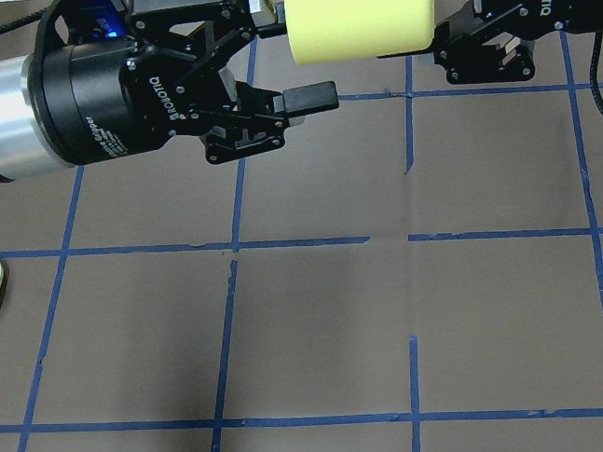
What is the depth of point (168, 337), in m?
0.841
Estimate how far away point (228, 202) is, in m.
0.920
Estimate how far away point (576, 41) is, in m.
1.006
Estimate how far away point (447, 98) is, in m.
0.978
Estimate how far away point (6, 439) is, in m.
0.801
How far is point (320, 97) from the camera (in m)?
0.459
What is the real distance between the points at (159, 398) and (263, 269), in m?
0.206
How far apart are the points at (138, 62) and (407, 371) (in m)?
0.519
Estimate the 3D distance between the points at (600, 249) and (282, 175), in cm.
45.3
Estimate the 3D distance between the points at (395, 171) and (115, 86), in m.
0.564
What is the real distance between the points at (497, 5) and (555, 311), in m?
0.511
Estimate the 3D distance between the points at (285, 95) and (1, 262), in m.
0.653
